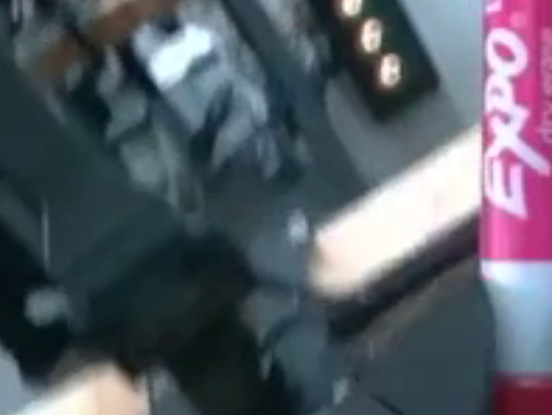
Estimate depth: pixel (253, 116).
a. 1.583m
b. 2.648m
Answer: b
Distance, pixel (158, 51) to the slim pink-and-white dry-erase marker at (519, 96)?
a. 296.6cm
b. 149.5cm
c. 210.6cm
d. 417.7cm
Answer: a
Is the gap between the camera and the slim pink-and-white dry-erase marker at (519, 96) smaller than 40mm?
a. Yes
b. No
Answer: b
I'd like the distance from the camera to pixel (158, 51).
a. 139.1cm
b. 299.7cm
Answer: b
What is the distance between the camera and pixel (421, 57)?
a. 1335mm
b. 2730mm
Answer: b
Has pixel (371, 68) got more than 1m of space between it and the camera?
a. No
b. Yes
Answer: b
